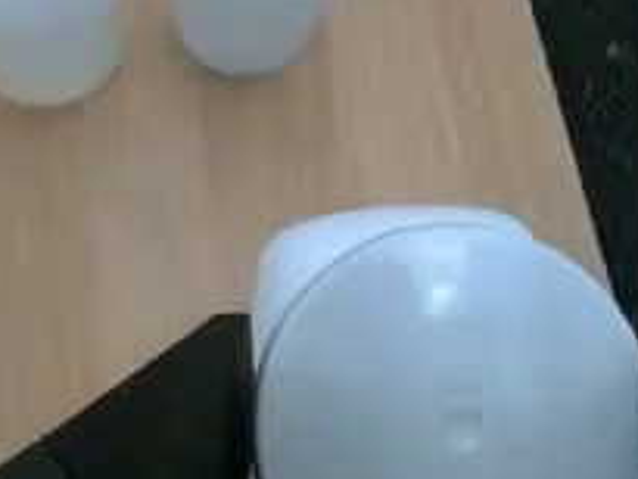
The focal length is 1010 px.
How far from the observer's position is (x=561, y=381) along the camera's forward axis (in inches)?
3.49

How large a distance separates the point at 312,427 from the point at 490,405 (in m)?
0.015

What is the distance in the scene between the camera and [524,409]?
0.088 m

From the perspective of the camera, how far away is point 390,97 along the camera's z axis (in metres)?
0.227

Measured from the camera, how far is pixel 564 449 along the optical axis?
8.8 centimetres

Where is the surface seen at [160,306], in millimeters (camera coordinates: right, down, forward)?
(-33, 14, 210)

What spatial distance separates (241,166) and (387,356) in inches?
5.35

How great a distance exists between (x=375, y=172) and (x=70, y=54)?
2.76 inches

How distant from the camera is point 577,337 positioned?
90 mm

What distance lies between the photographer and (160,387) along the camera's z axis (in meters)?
0.085

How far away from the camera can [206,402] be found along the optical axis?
0.293ft

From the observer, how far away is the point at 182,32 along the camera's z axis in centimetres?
21.6

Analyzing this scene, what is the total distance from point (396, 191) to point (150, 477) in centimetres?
15.3

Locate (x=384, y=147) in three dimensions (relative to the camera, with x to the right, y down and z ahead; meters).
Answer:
(0.015, -0.021, 0.224)

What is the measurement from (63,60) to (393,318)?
0.423 feet

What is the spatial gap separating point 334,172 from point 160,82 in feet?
0.142

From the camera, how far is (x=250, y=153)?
220 millimetres

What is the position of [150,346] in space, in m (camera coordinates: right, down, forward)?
(-0.034, 0.022, 0.208)
